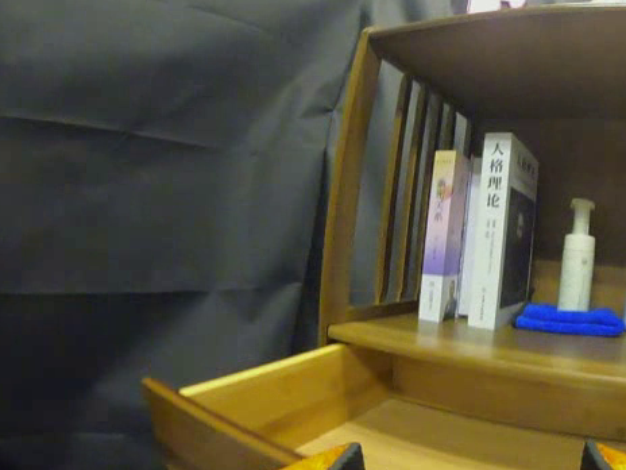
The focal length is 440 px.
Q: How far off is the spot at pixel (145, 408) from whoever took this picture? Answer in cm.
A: 83.4
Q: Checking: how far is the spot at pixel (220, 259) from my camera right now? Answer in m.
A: 0.981
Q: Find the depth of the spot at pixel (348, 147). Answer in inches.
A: 18.1
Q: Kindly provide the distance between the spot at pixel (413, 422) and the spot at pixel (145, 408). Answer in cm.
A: 65.4
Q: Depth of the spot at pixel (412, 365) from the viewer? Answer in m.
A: 0.472
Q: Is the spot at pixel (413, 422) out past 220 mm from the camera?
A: yes
